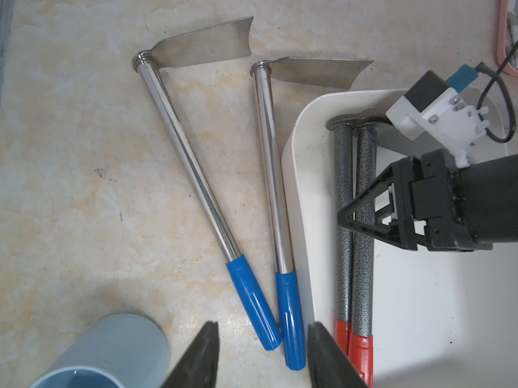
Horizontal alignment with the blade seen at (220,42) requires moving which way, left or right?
For the blade seen at (220,42), it's left.
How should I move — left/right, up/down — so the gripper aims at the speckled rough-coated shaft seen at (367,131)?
About 5.2 inches to the right and 1.6 inches up.
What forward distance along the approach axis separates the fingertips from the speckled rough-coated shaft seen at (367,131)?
About 7.9 inches, forward only.
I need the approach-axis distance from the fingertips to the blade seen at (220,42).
9.4 inches forward.
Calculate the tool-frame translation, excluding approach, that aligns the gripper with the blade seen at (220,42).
In the end effector's frame, pointing the fingers straight at the blade seen at (220,42) calls for a shift of 1.5 inches to the left and 5.0 inches up.
